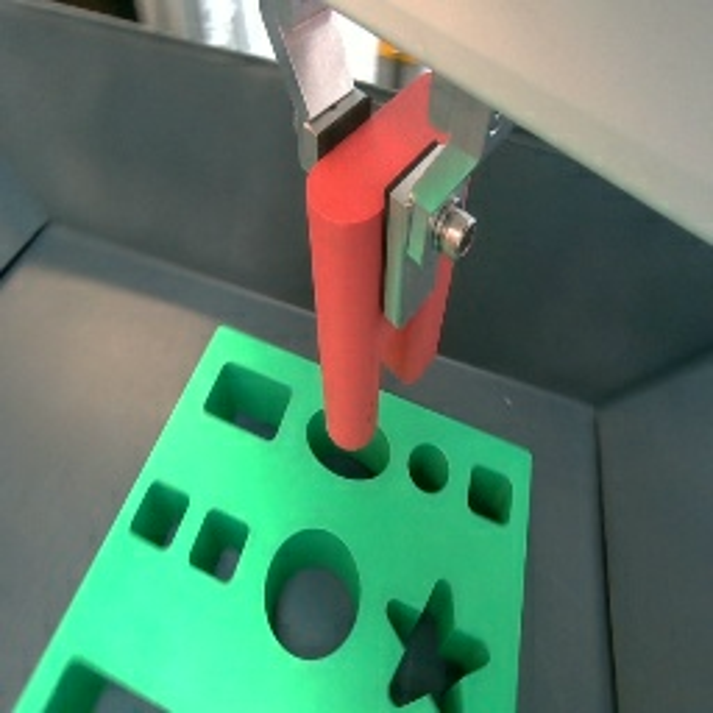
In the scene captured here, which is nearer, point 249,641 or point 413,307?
point 413,307

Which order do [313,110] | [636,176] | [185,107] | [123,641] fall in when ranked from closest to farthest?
1. [636,176]
2. [313,110]
3. [123,641]
4. [185,107]

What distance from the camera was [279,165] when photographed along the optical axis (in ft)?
1.109

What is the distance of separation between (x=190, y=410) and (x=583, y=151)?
0.868 feet

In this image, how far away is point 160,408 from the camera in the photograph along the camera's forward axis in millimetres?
344

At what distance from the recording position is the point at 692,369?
317mm

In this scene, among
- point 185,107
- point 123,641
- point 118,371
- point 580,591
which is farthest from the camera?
point 118,371

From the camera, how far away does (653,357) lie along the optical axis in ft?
1.086

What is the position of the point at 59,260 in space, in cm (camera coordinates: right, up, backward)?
(-27.7, 6.9, -41.2)

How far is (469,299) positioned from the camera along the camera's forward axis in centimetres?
35.4

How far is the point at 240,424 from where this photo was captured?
336 millimetres

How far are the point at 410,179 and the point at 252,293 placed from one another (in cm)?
31.0

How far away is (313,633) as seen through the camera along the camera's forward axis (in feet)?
0.883

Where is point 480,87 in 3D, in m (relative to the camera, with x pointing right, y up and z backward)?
(0.023, 0.035, -0.076)

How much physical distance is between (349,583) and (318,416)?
0.083m

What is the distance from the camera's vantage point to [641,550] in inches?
11.27

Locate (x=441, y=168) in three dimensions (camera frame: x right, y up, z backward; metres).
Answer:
(0.023, 0.036, -0.109)

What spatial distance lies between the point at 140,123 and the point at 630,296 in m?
0.390

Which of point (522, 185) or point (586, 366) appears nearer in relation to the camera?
point (522, 185)

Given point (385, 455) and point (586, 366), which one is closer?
point (385, 455)

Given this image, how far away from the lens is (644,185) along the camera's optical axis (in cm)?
6.6

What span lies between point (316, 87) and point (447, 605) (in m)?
0.219

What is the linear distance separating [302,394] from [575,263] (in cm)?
21.1
